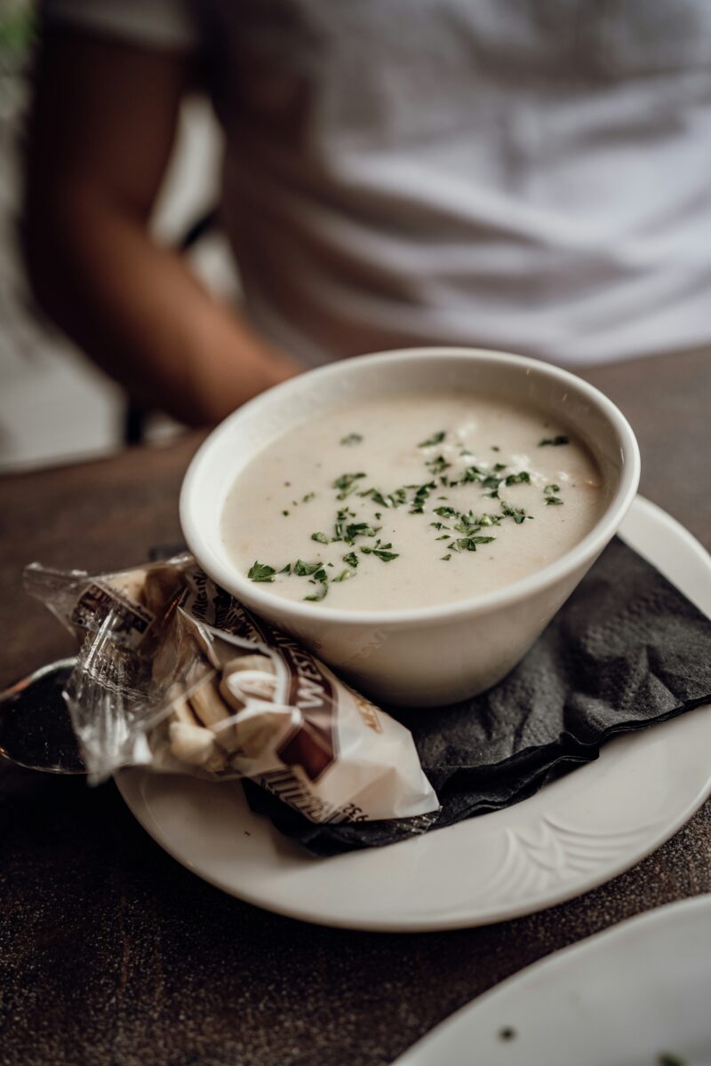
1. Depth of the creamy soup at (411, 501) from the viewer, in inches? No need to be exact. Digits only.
14
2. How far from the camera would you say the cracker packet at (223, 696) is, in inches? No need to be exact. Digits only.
12
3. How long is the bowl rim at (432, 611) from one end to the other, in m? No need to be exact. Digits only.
0.12
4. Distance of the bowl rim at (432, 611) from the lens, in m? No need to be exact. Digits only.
0.31
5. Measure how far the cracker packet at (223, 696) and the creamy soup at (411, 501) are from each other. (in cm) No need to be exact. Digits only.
9
